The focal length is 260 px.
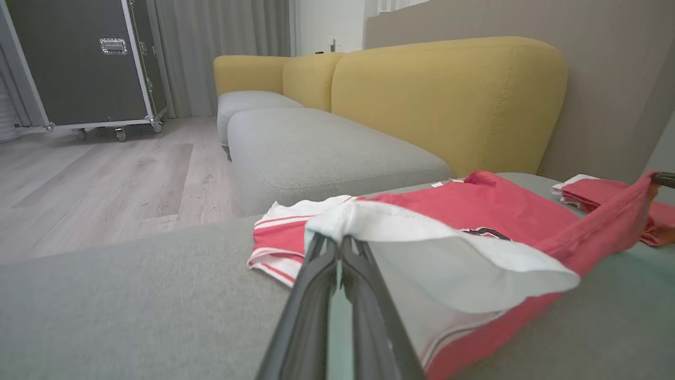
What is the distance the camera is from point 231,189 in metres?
1.318

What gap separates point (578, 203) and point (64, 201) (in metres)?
1.817

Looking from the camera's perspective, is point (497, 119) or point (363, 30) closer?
point (497, 119)

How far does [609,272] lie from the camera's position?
265mm

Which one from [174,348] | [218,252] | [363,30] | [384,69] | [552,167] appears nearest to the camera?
[174,348]

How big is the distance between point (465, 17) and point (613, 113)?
26.50 inches

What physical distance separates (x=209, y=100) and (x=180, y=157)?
175.0 cm

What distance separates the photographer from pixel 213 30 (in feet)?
9.404

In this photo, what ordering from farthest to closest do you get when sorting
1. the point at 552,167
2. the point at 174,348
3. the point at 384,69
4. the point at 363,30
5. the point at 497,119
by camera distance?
the point at 363,30 > the point at 384,69 > the point at 552,167 > the point at 497,119 > the point at 174,348

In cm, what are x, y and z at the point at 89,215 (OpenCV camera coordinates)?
(-104.4, 6.2, 104.7)

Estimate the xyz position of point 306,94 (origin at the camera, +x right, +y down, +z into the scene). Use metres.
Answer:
(-0.227, -0.791, 1.909)

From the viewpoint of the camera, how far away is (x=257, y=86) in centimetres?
247.4

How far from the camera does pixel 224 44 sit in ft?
9.716

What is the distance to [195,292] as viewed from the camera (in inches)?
8.92

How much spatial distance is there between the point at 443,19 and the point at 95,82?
2.357 meters

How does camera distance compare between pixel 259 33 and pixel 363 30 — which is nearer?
pixel 363 30

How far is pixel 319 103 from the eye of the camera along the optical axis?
171.7 cm

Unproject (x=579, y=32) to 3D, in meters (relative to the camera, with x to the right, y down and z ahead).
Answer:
(0.690, -0.480, 0.687)

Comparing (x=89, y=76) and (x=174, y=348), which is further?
(x=89, y=76)

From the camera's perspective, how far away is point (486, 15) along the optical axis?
37.16 inches

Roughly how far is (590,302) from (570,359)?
82mm

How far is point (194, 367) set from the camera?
16.9 centimetres

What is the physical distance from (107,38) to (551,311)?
2677 millimetres
